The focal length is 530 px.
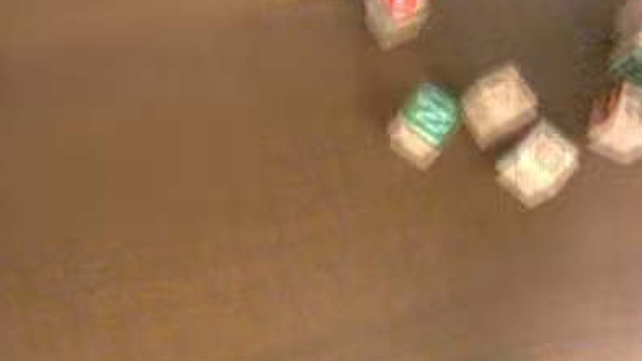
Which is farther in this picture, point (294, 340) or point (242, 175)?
point (242, 175)

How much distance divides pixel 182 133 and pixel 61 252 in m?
0.108

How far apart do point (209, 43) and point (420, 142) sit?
0.158 m

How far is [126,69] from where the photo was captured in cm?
35.4

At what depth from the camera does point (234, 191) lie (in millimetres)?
340

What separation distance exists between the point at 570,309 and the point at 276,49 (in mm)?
259

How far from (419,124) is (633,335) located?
0.633 ft

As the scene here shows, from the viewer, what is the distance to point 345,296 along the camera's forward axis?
33.1 centimetres

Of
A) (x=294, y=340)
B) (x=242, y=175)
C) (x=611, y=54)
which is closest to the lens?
(x=294, y=340)

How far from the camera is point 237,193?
0.340 m

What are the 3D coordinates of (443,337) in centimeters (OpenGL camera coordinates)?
(7.5, -9.8, -33.3)

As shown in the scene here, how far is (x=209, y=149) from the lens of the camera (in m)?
0.346

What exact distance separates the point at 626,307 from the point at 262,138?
0.261m

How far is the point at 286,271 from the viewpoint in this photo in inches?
12.97

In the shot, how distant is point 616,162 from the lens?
390mm

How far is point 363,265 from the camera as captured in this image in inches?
13.34

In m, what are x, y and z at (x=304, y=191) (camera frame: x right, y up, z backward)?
(-0.012, -0.008, -0.347)

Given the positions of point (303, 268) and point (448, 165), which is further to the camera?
point (448, 165)

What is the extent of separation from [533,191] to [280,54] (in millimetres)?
192

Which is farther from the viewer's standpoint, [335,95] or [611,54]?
[611,54]

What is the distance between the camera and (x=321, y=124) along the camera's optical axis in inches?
14.32

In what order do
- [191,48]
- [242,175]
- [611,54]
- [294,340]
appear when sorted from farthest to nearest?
[611,54] > [191,48] > [242,175] > [294,340]

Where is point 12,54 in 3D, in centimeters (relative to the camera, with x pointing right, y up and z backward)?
(-20.9, 8.6, -34.4)
